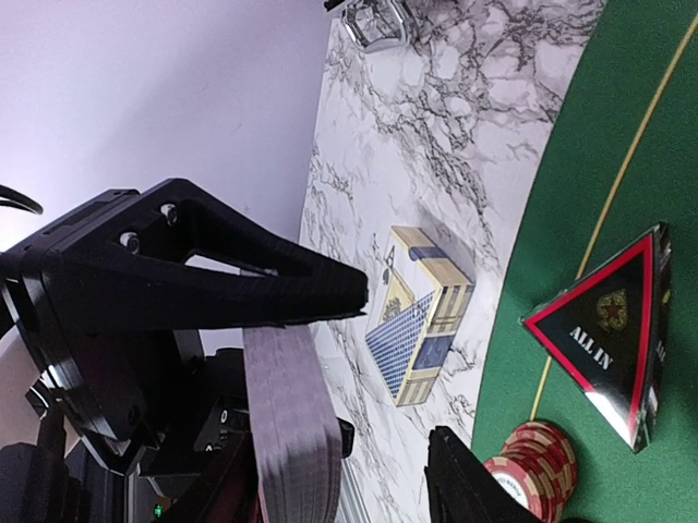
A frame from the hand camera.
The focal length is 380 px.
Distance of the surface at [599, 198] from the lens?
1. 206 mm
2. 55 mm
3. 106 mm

3. 106 mm

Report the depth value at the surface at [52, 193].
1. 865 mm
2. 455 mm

2. 455 mm

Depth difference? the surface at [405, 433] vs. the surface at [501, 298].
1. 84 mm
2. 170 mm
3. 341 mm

1. 84 mm

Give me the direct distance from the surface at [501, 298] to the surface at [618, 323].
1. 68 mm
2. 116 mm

1. 68 mm

